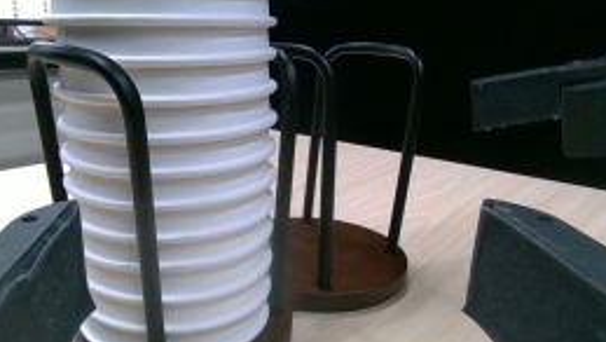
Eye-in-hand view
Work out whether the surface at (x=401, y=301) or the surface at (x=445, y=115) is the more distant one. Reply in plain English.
The surface at (x=445, y=115) lies farther out.
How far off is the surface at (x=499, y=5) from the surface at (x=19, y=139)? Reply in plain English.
That's roughly 125.6 centimetres.
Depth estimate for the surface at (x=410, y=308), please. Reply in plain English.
That's 27.2 centimetres.
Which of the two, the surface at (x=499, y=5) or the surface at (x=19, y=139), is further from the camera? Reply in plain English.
The surface at (x=19, y=139) is the farther one.
